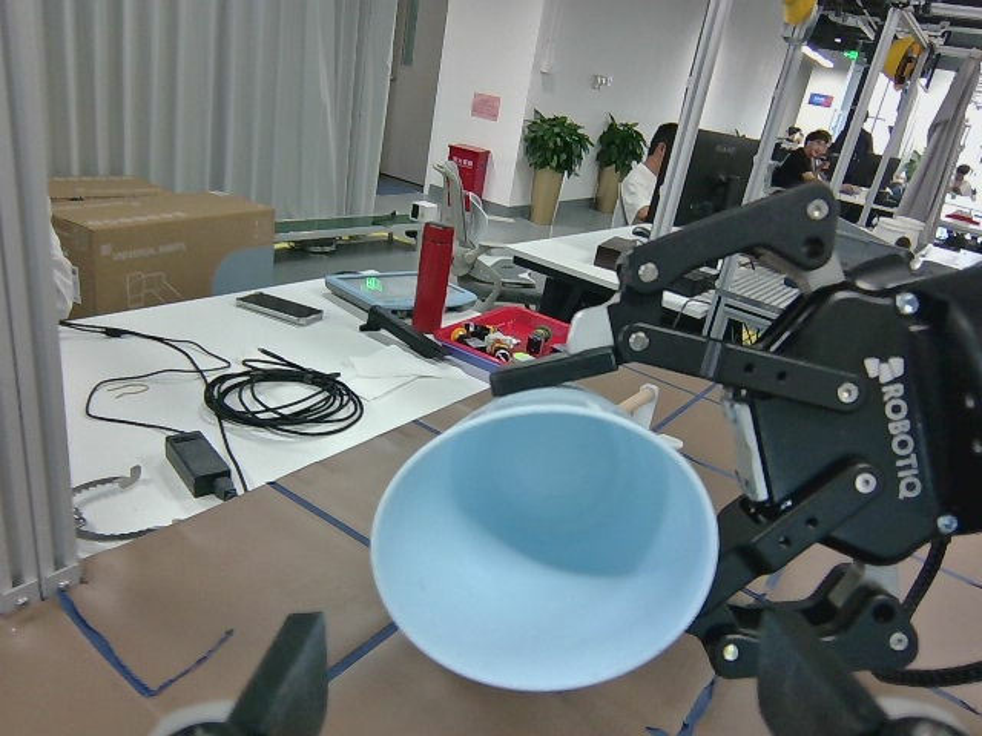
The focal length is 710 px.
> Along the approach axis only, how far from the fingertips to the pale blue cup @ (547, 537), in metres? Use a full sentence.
The gripper's remaining advance to be level with the pale blue cup @ (547, 537) is 0.087 m.
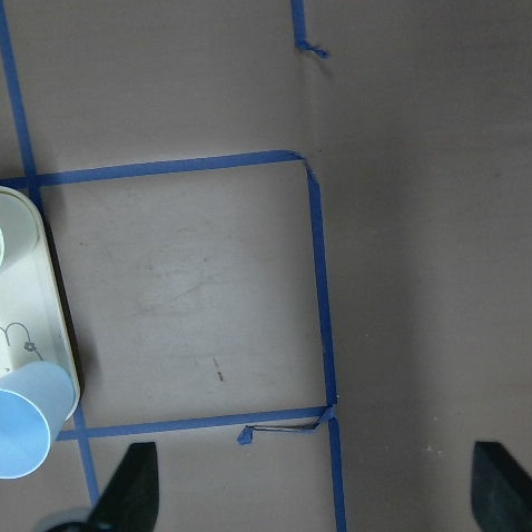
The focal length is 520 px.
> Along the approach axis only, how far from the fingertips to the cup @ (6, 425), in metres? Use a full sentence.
The gripper's remaining advance to be level with the cup @ (6, 425) is 0.277 m.
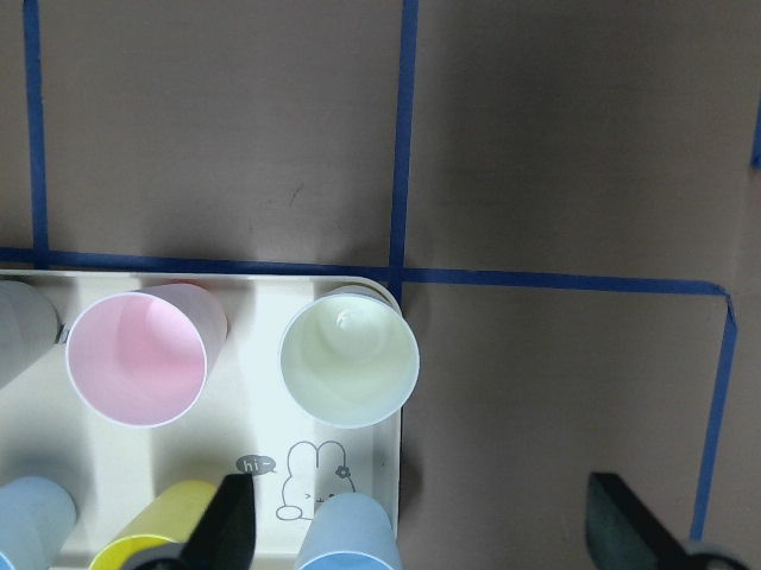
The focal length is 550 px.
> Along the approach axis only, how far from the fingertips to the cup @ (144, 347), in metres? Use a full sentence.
The gripper's remaining advance to be level with the cup @ (144, 347) is 0.199 m.
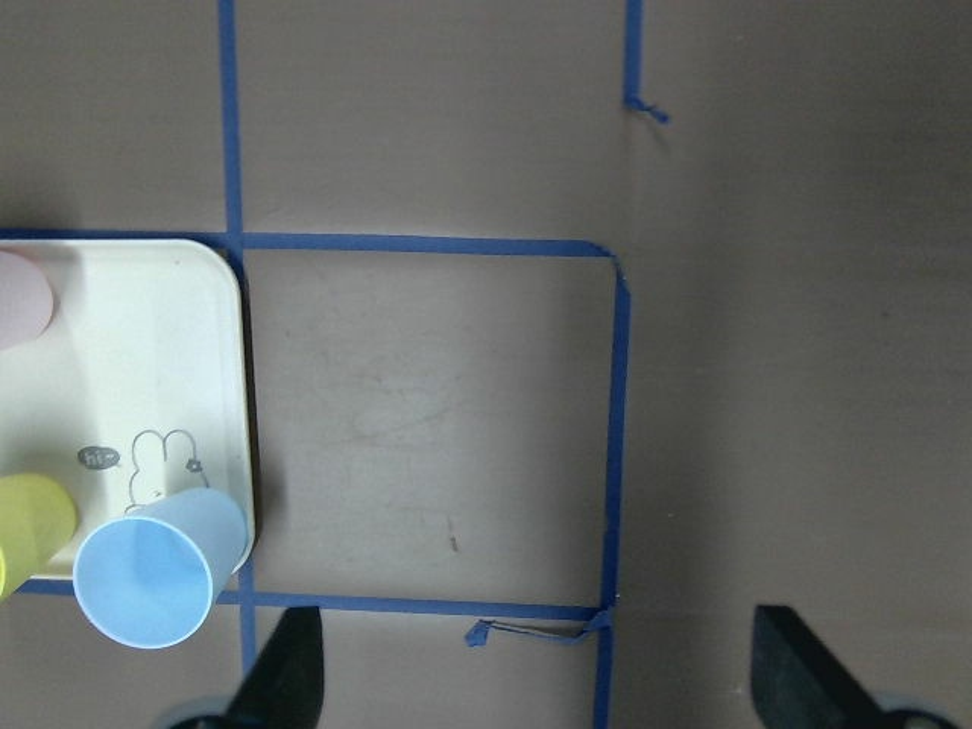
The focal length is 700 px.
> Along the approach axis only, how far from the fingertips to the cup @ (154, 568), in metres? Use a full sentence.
The gripper's remaining advance to be level with the cup @ (154, 568) is 0.268 m.
